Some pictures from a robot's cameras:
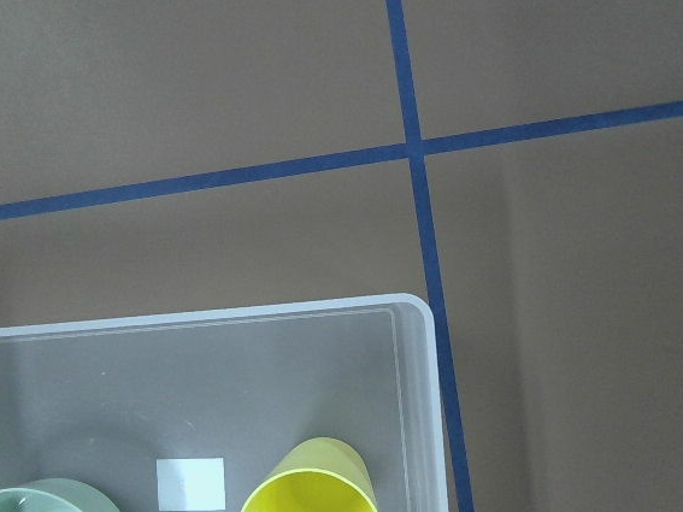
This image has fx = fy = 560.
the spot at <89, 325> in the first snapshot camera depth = 37.1 cm.
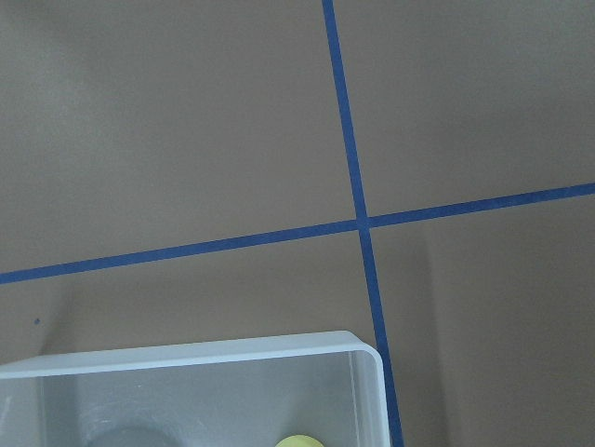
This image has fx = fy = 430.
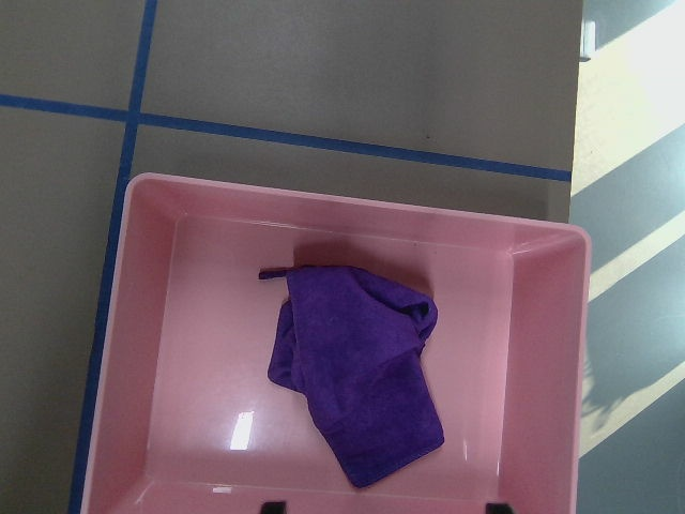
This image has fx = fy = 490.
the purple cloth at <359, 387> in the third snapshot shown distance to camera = 38.1 cm.
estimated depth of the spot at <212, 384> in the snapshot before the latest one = 39.5 cm.
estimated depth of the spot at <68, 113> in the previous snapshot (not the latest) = 42.0 cm.
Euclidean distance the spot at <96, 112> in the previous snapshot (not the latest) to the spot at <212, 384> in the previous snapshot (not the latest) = 28.1 cm.
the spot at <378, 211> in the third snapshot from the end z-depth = 36.5 cm.
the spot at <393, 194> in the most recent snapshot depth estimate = 44.8 cm.
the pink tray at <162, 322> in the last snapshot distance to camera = 41.3 cm.
